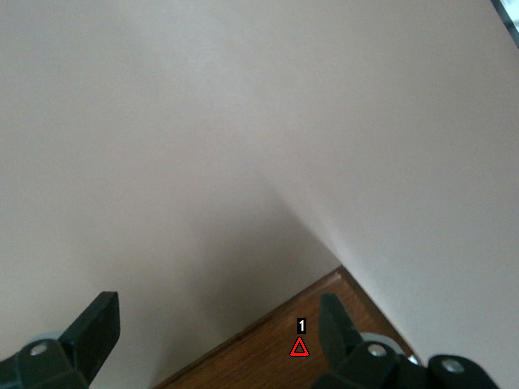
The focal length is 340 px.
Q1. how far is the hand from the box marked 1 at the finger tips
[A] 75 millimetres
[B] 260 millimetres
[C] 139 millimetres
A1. B

